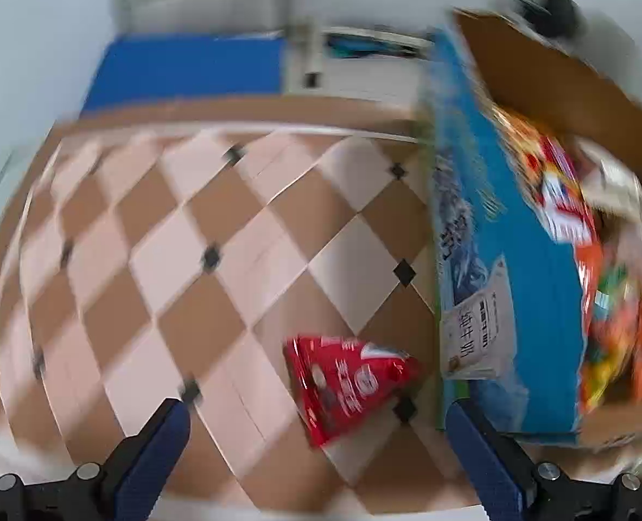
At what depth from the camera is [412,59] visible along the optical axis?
1674 mm

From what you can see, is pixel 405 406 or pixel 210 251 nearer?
pixel 405 406

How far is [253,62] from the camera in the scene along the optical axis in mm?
629

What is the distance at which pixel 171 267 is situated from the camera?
0.652 ft

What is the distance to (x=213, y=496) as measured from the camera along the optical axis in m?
0.141

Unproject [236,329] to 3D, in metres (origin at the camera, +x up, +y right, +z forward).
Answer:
(-0.039, -0.049, 0.185)

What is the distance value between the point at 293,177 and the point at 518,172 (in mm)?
161

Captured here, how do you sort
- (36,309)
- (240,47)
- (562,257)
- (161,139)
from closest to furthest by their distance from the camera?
(562,257)
(36,309)
(161,139)
(240,47)

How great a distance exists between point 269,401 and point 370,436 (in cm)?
5.9

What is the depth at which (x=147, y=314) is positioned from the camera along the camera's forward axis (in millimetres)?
184

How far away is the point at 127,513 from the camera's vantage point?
53 mm

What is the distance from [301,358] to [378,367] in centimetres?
4.1

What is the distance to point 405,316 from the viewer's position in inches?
7.70

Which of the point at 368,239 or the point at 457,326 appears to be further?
the point at 368,239

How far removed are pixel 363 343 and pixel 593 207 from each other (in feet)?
0.661

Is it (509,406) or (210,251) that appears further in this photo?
(210,251)

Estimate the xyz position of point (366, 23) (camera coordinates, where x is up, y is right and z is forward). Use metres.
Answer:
(1.370, 0.260, 1.542)

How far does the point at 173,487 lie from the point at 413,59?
212.3 centimetres

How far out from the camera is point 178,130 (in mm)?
253

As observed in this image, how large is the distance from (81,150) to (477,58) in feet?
1.132

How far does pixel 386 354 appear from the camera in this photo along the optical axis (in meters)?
0.164

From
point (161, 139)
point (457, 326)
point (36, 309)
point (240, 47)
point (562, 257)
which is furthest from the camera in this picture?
point (240, 47)

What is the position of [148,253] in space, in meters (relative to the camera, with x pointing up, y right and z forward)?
(0.007, -0.115, 0.202)
